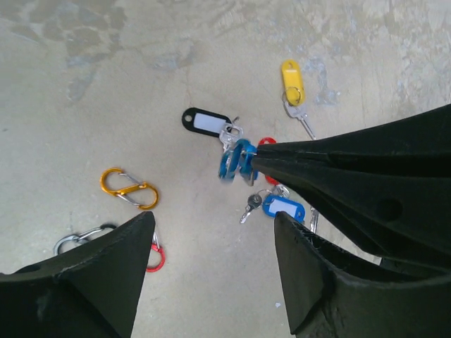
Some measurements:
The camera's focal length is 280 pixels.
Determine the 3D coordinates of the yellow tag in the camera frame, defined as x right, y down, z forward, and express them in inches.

(2.7, -3.2, 11.3)

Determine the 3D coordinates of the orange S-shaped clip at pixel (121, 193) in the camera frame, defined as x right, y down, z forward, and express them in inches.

(-3.6, 0.7, 9.1)

